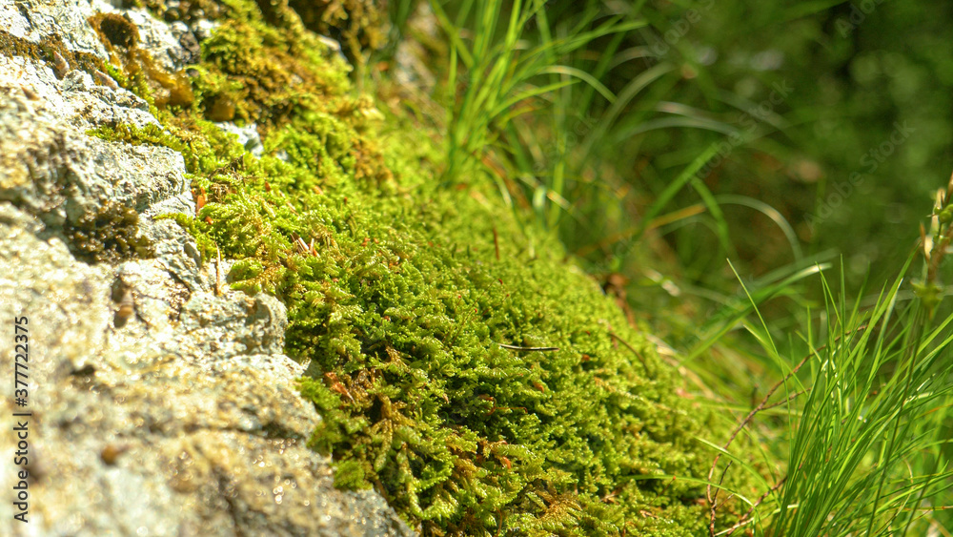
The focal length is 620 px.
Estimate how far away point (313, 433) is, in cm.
23.3
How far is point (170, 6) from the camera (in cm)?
31.9
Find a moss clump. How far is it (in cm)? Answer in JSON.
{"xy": [107, 236], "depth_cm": 23.7}
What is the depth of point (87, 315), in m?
0.220
